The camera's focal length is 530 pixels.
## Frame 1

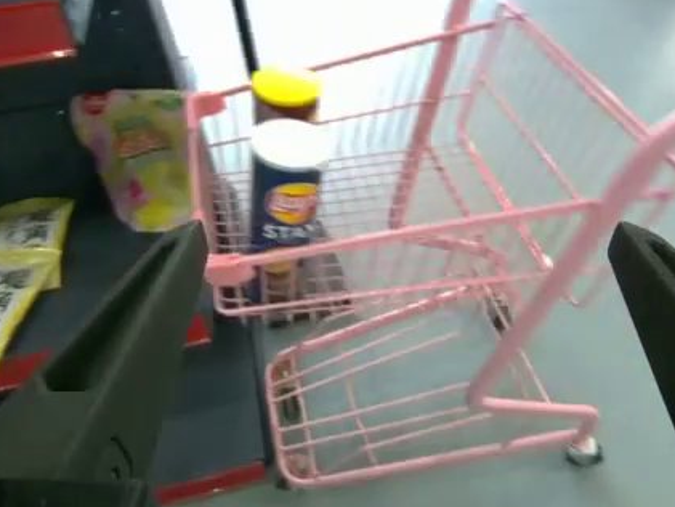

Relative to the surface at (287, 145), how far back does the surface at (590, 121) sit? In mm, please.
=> approx. 1444 millimetres
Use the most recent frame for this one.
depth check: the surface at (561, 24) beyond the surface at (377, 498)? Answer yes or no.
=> yes
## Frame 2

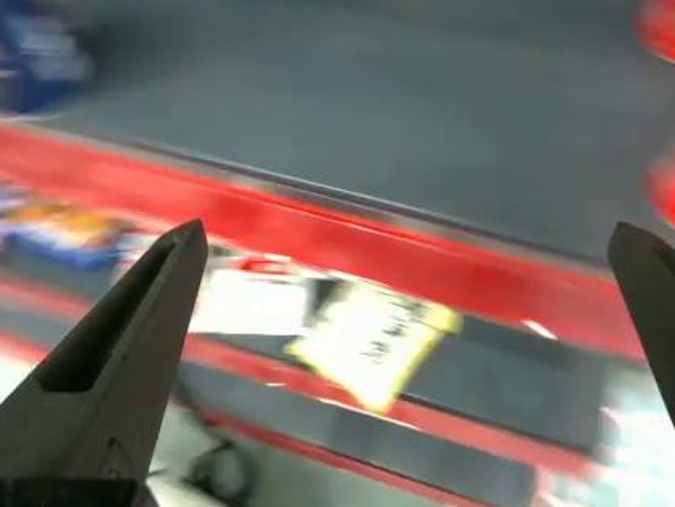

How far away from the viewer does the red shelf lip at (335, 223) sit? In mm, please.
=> approx. 260 millimetres
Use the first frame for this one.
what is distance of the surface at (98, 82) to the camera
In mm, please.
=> approx. 763 millimetres
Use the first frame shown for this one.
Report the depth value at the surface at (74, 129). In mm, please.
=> approx. 807 millimetres
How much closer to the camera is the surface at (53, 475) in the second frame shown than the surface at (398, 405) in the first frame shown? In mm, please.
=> 1081 millimetres
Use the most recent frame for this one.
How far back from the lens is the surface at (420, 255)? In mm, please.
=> approx. 253 millimetres
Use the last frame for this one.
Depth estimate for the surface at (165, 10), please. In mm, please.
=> approx. 340 millimetres
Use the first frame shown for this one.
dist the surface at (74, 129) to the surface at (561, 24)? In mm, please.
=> approx. 2405 millimetres
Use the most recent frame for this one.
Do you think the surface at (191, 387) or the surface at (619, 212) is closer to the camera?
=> the surface at (619, 212)
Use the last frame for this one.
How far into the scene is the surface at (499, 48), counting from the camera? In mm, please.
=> approx. 297 millimetres
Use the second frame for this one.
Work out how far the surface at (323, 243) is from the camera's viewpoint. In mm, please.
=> approx. 270 millimetres
